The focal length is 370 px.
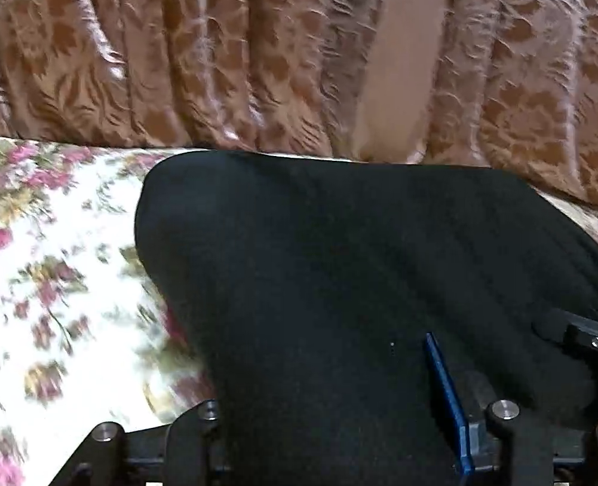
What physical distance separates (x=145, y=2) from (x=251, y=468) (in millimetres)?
489

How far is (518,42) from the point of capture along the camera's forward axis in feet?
1.586

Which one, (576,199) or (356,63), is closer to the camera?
(356,63)

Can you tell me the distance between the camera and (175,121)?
499 millimetres

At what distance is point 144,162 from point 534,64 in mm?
644

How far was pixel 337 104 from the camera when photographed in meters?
0.547

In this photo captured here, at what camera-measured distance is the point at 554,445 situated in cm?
5.6

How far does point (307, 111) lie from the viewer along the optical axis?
493mm

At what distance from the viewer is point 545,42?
455 mm

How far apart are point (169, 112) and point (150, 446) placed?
49.8cm

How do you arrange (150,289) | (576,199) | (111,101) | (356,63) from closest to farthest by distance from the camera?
(150,289) < (111,101) < (356,63) < (576,199)

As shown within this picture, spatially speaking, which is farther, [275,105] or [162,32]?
[275,105]

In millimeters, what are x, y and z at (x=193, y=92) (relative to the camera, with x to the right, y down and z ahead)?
(-154, -208, 474)

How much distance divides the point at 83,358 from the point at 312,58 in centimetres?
41.8

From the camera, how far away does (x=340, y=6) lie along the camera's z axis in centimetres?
46.2

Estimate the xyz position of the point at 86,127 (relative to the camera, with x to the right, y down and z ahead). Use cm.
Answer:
(-32.4, -16.8, 46.3)

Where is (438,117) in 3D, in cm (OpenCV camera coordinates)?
(23.0, -21.3, 56.0)

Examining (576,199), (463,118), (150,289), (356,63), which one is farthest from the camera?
(576,199)

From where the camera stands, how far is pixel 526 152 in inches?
24.04

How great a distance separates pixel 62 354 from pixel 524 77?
73.6cm

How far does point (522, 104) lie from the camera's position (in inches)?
21.58

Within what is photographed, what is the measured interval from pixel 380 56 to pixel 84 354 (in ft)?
1.558

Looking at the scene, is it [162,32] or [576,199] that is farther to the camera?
[576,199]
